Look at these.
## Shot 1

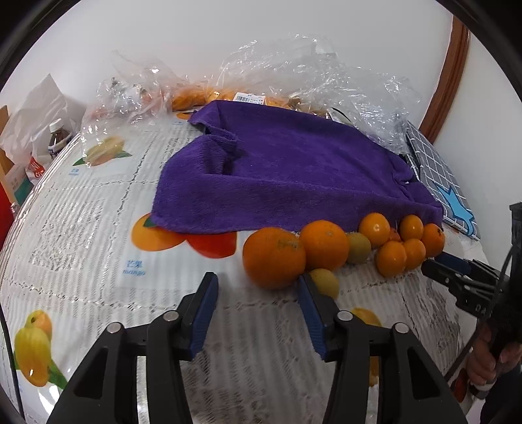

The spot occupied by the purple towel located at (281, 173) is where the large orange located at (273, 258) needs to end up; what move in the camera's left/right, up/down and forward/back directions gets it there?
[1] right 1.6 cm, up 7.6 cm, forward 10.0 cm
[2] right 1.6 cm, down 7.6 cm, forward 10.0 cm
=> 1
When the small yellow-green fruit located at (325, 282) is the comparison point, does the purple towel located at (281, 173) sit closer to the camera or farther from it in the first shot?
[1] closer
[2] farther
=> 2
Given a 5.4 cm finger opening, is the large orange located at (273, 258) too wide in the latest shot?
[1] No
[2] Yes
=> 1
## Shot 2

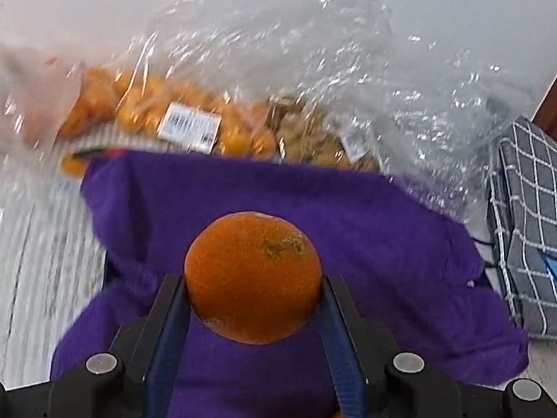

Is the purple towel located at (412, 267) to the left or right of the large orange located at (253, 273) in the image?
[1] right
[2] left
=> 1
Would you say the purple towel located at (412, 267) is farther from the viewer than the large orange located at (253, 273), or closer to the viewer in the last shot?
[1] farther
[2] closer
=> 1
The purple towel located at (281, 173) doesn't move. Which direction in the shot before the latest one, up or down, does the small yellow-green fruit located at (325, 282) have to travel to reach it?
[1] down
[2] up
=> 2
